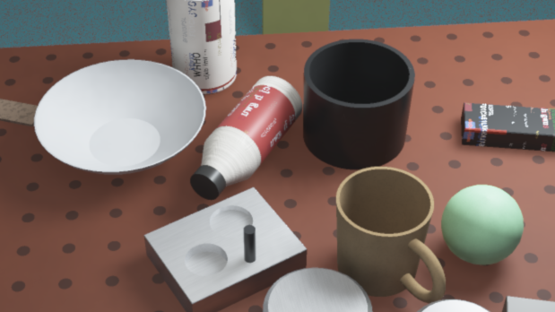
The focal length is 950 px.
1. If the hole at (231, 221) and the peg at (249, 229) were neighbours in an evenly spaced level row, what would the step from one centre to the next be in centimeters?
4.5cm
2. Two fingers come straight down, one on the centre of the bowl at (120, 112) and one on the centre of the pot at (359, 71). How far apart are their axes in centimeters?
22.4cm
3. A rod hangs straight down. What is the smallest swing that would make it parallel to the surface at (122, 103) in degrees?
57 degrees
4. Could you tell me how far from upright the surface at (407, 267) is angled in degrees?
4 degrees
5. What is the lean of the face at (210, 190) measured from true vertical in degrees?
0 degrees
